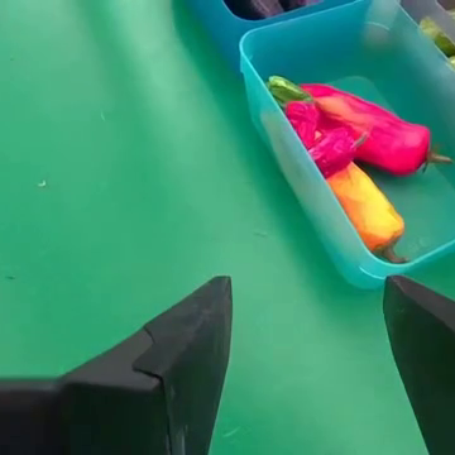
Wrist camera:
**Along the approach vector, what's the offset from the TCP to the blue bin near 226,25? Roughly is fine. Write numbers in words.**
Two hundred forty-five millimetres.

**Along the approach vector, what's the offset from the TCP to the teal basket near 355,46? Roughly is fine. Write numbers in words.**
Two hundred fifty-nine millimetres.

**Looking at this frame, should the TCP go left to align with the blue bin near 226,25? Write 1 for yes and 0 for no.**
1

